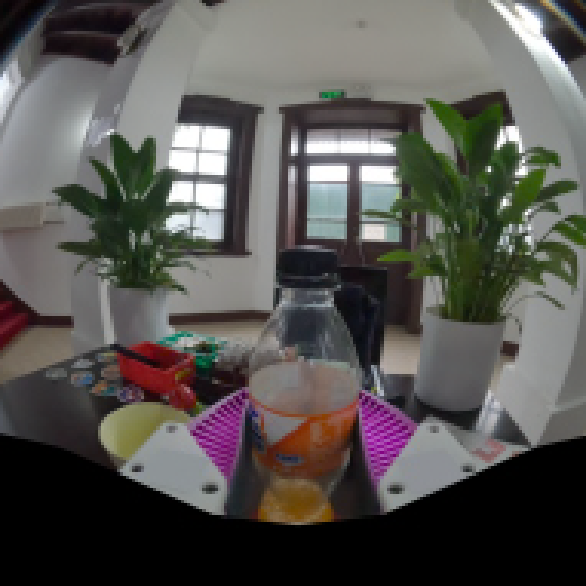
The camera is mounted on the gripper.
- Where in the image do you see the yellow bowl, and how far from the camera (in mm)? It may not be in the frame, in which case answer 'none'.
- column 139, row 424, 211 mm
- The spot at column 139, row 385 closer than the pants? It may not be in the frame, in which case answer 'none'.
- none
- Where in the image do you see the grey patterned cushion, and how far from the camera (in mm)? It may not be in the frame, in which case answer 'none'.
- none
